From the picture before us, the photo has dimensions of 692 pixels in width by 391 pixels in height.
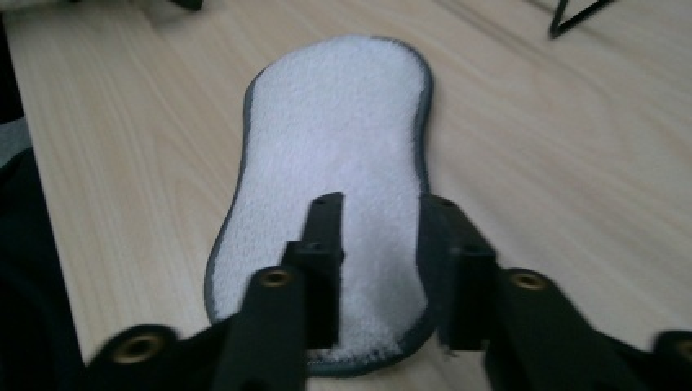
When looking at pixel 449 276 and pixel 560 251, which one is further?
pixel 560 251

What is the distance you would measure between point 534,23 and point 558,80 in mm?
44

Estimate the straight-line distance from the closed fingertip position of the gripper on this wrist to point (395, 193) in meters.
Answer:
0.039

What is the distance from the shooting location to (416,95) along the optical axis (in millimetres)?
172

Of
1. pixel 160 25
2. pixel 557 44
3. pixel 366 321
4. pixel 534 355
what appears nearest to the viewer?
pixel 534 355

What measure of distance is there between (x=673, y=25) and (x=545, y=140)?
97 millimetres

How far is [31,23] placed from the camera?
0.304 meters

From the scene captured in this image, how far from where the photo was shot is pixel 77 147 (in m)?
0.215

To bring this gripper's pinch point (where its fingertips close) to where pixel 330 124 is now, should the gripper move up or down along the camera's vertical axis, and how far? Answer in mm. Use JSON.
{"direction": "up", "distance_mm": 40}

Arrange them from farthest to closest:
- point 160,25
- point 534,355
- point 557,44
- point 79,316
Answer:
point 160,25 > point 557,44 > point 79,316 > point 534,355

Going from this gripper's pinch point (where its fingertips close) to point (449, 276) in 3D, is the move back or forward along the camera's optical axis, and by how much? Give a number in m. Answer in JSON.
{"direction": "back", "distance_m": 0.040}

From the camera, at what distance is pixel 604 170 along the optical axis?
0.147 meters

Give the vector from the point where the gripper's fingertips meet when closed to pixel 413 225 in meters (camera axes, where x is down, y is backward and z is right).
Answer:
(0.005, -0.024, 0.017)

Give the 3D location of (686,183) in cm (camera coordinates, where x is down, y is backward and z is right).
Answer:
(-0.5, -13.9, 13.4)

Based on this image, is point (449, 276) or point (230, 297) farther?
point (230, 297)

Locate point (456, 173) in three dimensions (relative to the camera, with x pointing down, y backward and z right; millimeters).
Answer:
(-10, -159, 50)

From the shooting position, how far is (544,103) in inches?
6.63

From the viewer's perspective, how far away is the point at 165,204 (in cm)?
18.1

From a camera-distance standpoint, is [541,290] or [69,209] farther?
[69,209]

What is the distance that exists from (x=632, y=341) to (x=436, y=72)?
0.472 ft

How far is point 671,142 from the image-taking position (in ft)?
0.485

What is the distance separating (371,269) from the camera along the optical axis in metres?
0.127

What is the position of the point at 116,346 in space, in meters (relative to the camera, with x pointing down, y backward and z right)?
(0.024, -0.055, -0.036)

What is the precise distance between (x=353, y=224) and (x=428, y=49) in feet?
0.383

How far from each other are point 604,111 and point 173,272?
0.689 ft

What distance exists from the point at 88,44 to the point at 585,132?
335mm

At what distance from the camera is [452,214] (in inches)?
3.40
